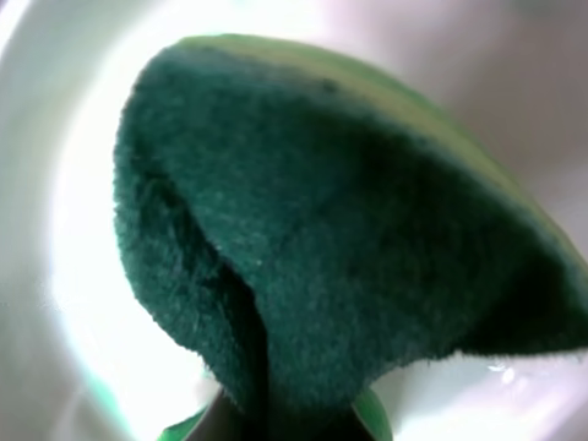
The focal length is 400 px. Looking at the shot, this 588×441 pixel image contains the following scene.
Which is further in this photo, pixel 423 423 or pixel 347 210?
pixel 423 423

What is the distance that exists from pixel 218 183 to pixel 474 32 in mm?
72

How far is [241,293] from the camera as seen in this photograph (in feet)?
0.246

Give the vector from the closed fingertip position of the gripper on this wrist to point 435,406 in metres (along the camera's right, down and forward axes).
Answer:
(0.046, 0.023, 0.027)

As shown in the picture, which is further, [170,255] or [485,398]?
[485,398]

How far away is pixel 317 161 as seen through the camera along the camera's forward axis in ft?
0.234

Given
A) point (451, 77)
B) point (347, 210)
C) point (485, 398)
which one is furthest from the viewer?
point (485, 398)

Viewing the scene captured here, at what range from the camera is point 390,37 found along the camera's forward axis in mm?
94

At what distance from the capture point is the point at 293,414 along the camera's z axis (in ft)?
0.207

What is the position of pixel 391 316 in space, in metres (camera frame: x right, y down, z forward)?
(0.017, 0.017, 0.070)

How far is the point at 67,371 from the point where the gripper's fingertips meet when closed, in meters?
0.064

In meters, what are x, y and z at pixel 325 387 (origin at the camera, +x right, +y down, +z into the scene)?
(0.005, 0.029, 0.069)

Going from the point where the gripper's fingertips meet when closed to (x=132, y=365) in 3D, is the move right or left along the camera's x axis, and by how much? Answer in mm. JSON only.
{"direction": "left", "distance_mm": 43}

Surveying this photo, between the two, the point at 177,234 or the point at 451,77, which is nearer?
the point at 177,234

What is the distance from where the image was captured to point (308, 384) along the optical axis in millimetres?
69

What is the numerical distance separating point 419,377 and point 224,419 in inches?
2.81

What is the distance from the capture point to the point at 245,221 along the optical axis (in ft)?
0.240

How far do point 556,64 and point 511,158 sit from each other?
0.024 meters

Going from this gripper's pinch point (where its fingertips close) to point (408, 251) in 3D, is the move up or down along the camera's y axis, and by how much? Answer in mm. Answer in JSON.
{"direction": "up", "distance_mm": 29}

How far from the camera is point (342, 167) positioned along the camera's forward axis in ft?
0.233

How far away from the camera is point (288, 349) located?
7.2 cm

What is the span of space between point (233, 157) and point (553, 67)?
0.084 metres

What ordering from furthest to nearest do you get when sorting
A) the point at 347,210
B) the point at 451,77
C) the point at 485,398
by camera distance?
1. the point at 485,398
2. the point at 451,77
3. the point at 347,210

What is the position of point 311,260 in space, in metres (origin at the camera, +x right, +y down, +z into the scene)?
(0.003, 0.007, 0.073)

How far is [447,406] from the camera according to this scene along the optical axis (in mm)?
123

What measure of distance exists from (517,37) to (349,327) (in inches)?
3.16
